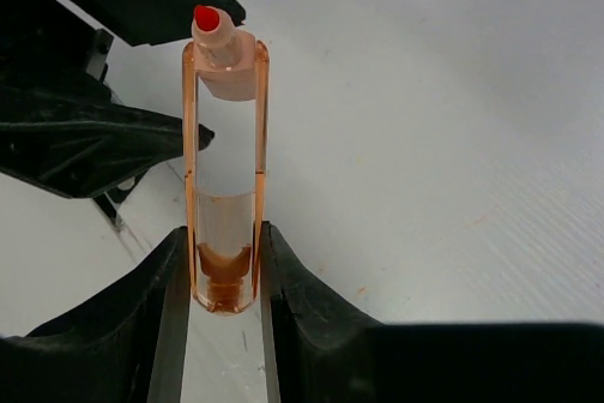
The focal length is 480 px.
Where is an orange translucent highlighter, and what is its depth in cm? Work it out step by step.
Pixel: (223, 55)
Edges: (225, 13), (225, 313)
Apparent size = 313 - 13 = 300 px
Actual size ~ 9.0 cm
Depth = focal length * actual size / apparent size = 480 * 9.0 / 300 = 14.4 cm
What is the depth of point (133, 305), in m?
0.084
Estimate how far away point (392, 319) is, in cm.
37.6
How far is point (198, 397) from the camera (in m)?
0.471
